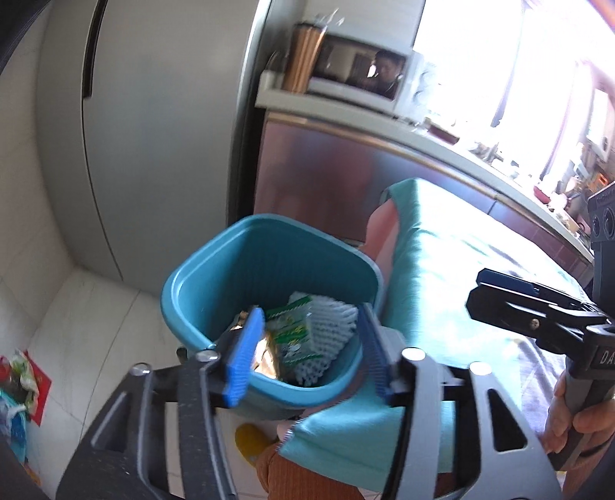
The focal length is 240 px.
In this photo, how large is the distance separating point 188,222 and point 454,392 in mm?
651

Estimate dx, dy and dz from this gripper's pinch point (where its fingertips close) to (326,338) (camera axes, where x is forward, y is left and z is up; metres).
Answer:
(0.121, -0.019, -0.065)

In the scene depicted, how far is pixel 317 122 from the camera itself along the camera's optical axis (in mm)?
497

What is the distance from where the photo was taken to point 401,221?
1.200 ft

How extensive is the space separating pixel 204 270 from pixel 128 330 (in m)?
0.797

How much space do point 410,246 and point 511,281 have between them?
127 millimetres

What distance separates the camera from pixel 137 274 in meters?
0.733

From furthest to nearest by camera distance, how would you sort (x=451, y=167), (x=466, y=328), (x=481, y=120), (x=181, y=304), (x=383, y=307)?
(x=481, y=120)
(x=451, y=167)
(x=383, y=307)
(x=181, y=304)
(x=466, y=328)

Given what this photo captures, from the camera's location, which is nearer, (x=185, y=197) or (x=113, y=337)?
(x=185, y=197)

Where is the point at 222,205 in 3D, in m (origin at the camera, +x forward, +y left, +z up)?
(0.543, 0.211, 0.106)

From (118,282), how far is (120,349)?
31.5 centimetres

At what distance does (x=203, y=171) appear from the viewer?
19.13 inches

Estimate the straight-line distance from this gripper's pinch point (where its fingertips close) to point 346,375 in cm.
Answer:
7.5

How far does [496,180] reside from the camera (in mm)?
530

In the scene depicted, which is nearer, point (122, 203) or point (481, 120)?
point (122, 203)

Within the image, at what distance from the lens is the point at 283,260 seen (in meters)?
0.316

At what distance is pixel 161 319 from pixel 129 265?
0.245 metres

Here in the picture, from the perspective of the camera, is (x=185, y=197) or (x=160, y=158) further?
(x=185, y=197)

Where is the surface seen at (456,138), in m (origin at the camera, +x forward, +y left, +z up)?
(0.676, -0.539, 0.409)

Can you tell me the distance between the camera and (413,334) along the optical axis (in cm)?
15.0

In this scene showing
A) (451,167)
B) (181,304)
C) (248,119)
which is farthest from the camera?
(451,167)

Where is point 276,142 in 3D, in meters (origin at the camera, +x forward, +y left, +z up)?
(0.531, 0.078, 0.261)

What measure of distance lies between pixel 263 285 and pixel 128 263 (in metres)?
0.714

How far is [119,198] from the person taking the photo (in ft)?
1.727

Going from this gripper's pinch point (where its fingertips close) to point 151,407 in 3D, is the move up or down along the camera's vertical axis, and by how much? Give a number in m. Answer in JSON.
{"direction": "down", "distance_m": 0.016}

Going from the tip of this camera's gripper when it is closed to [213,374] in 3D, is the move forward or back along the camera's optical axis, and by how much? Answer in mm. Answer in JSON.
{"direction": "back", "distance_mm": 61}

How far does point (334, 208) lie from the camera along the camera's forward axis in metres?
0.640
